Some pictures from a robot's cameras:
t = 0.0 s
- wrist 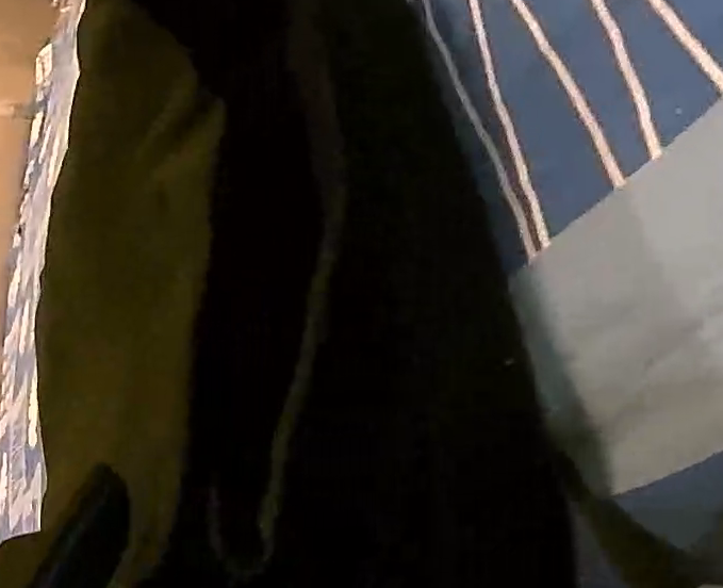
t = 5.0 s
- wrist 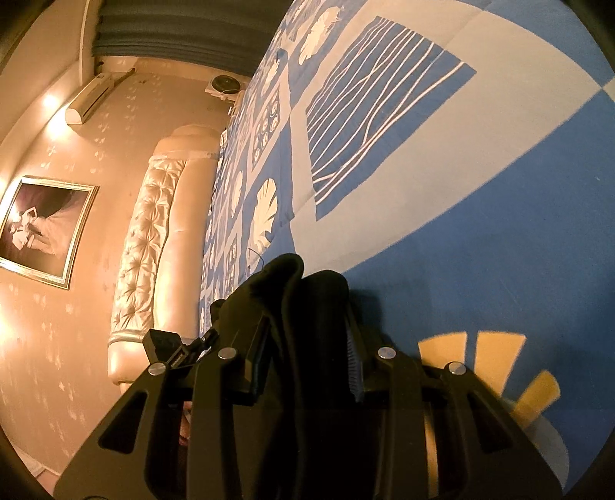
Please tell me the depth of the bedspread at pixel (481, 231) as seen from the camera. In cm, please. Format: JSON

{"value_cm": 7.3}

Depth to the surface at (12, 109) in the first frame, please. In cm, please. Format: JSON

{"value_cm": 169.8}

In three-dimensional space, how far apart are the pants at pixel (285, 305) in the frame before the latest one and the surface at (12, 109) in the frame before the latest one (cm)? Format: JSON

{"value_cm": 195.2}

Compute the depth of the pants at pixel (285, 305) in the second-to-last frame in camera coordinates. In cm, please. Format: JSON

{"value_cm": 12.8}

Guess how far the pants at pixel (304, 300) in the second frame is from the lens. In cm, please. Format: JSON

{"value_cm": 11.9}

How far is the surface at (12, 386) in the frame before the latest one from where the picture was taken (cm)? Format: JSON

{"value_cm": 115.4}

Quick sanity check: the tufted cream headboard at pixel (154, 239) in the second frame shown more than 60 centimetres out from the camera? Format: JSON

{"value": true}

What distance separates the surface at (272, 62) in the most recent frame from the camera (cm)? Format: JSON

{"value_cm": 58.5}

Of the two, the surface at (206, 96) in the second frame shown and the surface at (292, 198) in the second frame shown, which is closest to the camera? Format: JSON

{"value": "surface at (292, 198) in the second frame shown"}

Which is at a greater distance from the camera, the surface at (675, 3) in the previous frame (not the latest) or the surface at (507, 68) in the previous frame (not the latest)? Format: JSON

{"value": "surface at (507, 68) in the previous frame (not the latest)"}

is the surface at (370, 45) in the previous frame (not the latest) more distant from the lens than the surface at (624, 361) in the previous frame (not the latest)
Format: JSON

{"value": true}

